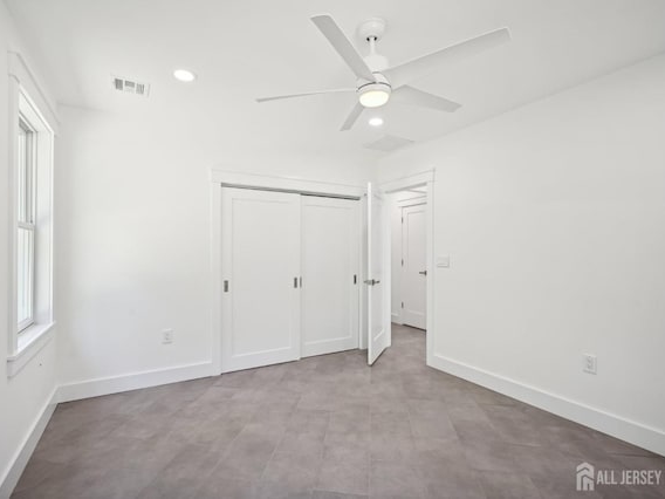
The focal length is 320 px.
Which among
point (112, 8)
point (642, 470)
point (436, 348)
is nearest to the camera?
point (112, 8)

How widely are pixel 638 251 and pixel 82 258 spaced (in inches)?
170

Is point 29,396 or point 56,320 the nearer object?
point 29,396

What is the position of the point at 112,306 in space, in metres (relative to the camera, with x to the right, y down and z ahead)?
(-2.01, 0.52, 2.85)

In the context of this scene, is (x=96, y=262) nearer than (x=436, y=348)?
Yes

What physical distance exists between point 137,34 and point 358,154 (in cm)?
276

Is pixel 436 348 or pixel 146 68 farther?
pixel 436 348

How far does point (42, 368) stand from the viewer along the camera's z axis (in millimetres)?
2284

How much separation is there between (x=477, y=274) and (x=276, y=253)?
2157 mm

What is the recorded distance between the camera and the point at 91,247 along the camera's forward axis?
2.77 meters

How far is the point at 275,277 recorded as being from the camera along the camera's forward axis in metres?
3.68

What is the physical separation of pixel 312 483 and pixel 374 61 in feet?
7.69

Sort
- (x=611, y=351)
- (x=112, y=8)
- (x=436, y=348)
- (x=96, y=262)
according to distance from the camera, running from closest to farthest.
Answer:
(x=112, y=8), (x=611, y=351), (x=96, y=262), (x=436, y=348)

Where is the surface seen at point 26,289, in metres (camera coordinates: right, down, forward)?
(-2.35, 0.31, 2.37)

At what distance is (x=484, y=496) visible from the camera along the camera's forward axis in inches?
66.2

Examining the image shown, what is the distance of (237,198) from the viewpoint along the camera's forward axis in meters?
3.46

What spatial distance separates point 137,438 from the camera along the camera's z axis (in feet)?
7.06

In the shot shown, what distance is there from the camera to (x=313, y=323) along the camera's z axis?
13.0ft

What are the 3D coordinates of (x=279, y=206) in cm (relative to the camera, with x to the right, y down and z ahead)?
(-63, -50, 370)

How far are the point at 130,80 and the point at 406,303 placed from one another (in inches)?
192

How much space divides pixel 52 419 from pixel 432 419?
291 centimetres

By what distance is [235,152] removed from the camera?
3.39 meters

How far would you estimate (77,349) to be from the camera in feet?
8.93
